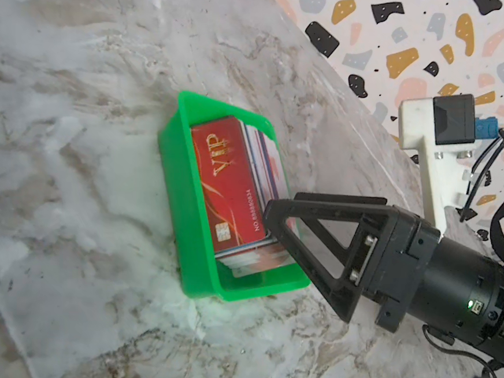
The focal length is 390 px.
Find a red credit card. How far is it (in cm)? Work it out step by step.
Location: (237, 227)
Opposite edges: (213, 121), (241, 245)
Size in pixels = √((241 - 213)² + (245 - 121)²) = 127 px
True size ≈ 8.4 cm
Depth = focal length · true size / size in pixels = 390 · 8.4 / 127 = 25.8 cm
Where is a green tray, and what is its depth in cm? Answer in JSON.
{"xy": [206, 277], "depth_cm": 23.6}
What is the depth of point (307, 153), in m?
0.43
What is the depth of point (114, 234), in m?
0.23
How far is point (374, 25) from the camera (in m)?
0.56
